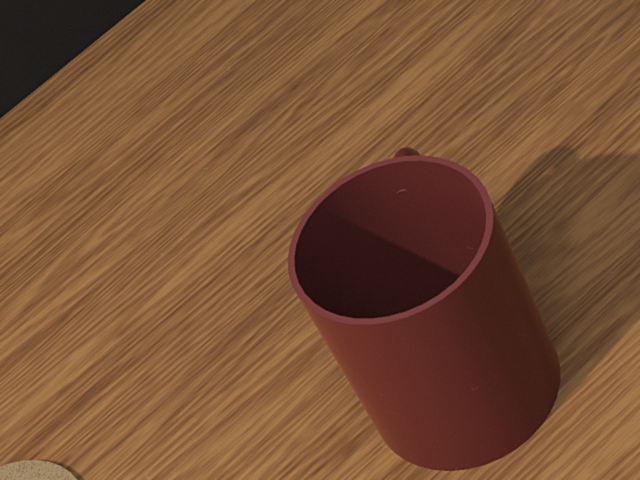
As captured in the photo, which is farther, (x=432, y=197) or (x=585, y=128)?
(x=585, y=128)

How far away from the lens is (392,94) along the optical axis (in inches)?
36.84

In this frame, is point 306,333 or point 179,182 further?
point 179,182

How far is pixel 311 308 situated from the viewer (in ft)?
2.303

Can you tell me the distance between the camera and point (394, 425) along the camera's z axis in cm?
74.8

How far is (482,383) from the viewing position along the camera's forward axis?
722 millimetres

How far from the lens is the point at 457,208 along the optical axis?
752 millimetres

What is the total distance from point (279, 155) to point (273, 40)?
0.097 meters

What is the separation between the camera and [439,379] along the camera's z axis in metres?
0.712

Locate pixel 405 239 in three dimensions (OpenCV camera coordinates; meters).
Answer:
(0.039, 0.000, 0.776)

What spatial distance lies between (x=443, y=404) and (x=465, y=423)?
1.8cm

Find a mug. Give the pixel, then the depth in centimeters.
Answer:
[442, 351], 70.0 centimeters

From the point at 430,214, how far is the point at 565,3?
224 mm

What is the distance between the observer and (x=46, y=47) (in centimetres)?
104.5

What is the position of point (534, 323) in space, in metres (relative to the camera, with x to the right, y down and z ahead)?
(0.093, 0.036, 0.741)

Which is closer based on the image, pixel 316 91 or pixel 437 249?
pixel 437 249

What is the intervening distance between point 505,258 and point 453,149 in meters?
0.192

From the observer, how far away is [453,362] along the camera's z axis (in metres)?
0.706
